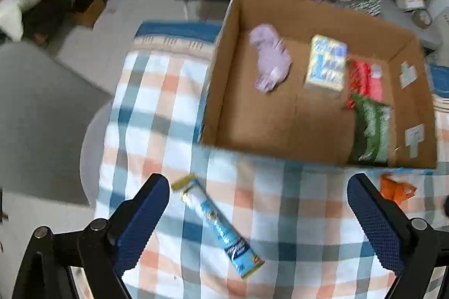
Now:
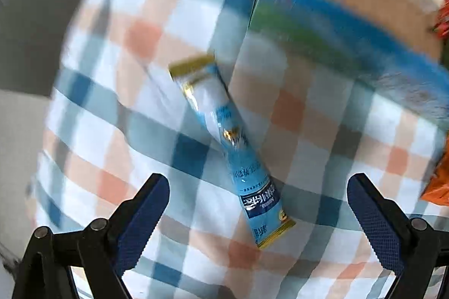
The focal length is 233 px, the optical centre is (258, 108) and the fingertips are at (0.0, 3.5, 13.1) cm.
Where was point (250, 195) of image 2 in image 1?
[229, 247]
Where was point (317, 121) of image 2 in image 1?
[264, 199]
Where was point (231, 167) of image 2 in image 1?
[215, 233]
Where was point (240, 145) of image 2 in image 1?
[217, 220]
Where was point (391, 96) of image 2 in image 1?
[315, 170]
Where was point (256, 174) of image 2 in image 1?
[229, 234]
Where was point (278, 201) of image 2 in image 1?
[248, 249]
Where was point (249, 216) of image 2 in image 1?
[231, 260]
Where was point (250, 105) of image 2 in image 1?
[219, 198]
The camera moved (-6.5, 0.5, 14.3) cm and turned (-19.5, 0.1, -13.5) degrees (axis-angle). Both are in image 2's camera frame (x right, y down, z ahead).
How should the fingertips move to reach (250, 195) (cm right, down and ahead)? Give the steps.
In image 1: (229, 247)
Lens distortion: too large to triangulate
Depth by eye: about 17.7 cm
Right of the camera: about -0.6 cm
Down from the camera: about 6.9 cm
From the fingertips = (right, down, depth) - fingertips = (-0.6, 6.9, 17.7) - (0.0, 3.5, 13.1) = (-0.6, 3.4, 4.6) cm
Is that point where the fingertips would close? no
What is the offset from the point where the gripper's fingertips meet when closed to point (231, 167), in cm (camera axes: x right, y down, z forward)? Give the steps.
In image 1: (215, 233)
Lens distortion: too large to triangulate
Depth by eye: about 17.8 cm
Right of the camera = (x - centre x) * depth / focal length = (231 - 258) * 17.8 / 233 = -2.1 cm
Down from the camera = (y - centre y) * depth / focal length = (167 - 108) * 17.8 / 233 = 4.5 cm
From the fingertips = (right, down, depth) - fingertips = (-2.1, 4.5, 17.8) - (0.0, 3.5, 13.1) = (-2.1, 1.0, 4.7) cm
Is that point where the fingertips would close? no
